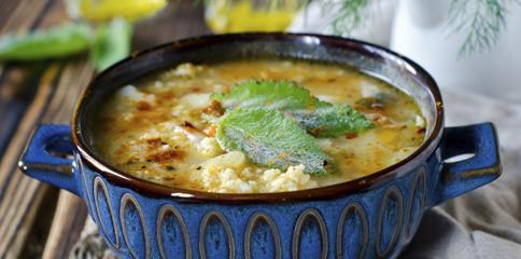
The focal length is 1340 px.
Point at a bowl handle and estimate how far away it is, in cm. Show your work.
Location: (470, 165)
Opposite edges: (438, 203), (489, 122)
Size in the image = √((489 - 438)² + (203 - 122)²) = 96 px
True size ≈ 3.9 cm
Depth = focal length · true size / size in the image = 1340 · 3.9 / 96 = 54.4 cm
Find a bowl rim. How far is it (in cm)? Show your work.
Location: (265, 198)
Opposite edges: (74, 146), (442, 120)
Size in the image = √((442 - 74)² + (146 - 120)²) = 369 px
True size ≈ 13.7 cm
Depth = focal length · true size / size in the image = 1340 · 13.7 / 369 = 49.8 cm
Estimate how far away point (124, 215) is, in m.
0.515
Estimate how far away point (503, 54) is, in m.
0.685
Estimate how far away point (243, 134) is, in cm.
53.7
